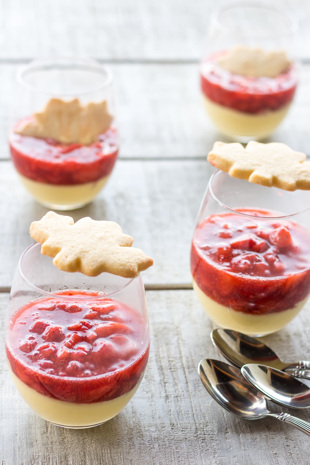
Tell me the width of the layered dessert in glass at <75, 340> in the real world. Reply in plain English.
From the image, the width of the layered dessert in glass at <75, 340> is estimated at 3.3 inches.

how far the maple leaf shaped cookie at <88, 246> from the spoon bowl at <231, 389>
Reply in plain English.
The actual distance between the maple leaf shaped cookie at <88, 246> and the spoon bowl at <231, 389> is close to 5.4 inches.

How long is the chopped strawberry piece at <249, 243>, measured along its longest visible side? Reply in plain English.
Measured end to end, the chopped strawberry piece at <249, 243> is approximately 1.0 inches.

